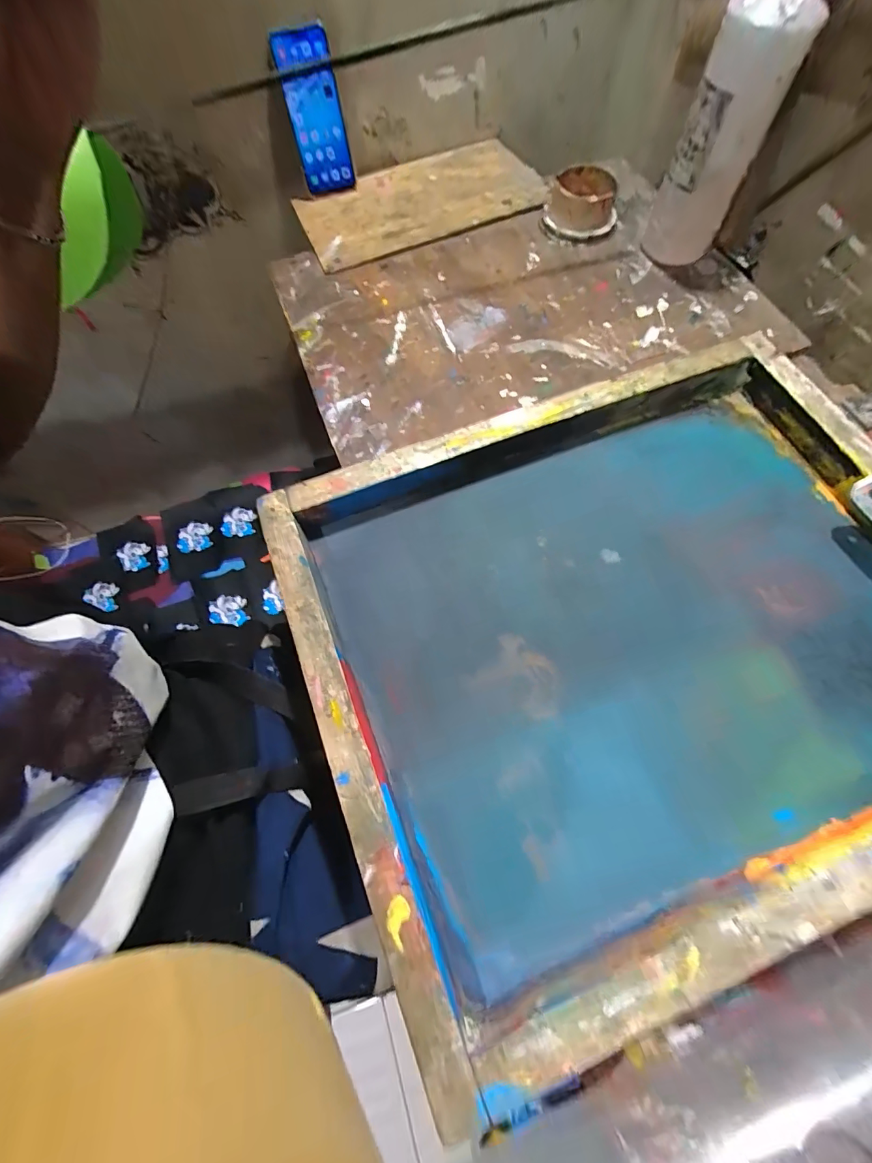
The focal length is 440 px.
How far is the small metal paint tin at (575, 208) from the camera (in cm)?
59.6
